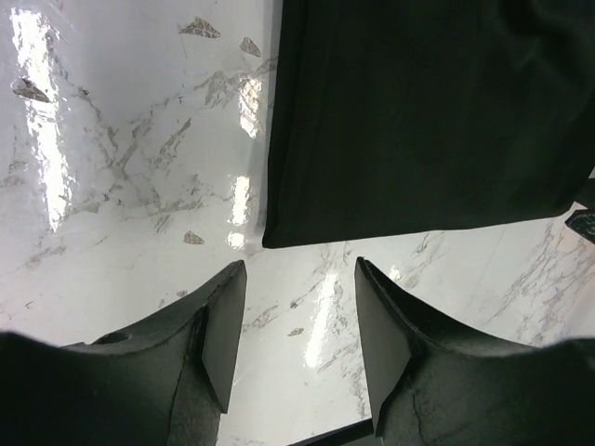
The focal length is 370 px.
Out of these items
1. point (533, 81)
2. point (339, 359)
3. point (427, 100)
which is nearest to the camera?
point (427, 100)

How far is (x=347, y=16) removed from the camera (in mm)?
150

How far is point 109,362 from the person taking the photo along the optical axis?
4.6cm

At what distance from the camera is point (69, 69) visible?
0.12 metres

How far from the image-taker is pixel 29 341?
3.7 centimetres

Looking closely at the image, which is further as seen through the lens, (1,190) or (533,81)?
(533,81)

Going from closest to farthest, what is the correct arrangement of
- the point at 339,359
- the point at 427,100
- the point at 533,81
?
1. the point at 427,100
2. the point at 533,81
3. the point at 339,359

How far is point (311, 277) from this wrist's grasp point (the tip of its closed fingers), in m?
0.08

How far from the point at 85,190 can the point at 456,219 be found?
0.21 meters

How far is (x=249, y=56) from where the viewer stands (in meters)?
0.15

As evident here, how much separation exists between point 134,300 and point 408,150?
0.16 metres

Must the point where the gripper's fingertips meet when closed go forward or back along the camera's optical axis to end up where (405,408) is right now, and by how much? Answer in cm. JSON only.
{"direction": "back", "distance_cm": 7.2}

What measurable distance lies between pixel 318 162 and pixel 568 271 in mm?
339

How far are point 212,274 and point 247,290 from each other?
2.5cm

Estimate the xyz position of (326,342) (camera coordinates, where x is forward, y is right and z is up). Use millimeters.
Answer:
(262, 17, -85)

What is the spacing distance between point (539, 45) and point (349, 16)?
123 mm

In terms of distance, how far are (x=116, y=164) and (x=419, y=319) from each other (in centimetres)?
12.8

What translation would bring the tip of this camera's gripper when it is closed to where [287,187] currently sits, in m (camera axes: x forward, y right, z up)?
(0.030, -0.006, 0.037)

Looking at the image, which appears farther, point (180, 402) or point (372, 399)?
point (372, 399)

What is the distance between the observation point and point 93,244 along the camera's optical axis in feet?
0.52

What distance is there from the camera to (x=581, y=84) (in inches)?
8.84

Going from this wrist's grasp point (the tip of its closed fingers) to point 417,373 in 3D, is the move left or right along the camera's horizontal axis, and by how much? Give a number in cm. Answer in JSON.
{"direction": "right", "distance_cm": 2.4}

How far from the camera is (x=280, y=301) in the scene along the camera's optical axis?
0.22 meters

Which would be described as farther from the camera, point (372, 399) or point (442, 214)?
point (442, 214)

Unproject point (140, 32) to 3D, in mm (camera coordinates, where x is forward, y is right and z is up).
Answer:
(128, -58, 68)

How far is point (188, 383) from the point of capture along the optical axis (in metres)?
0.08

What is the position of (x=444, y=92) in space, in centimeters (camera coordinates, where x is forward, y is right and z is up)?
(18.8, 7.4, 6.9)
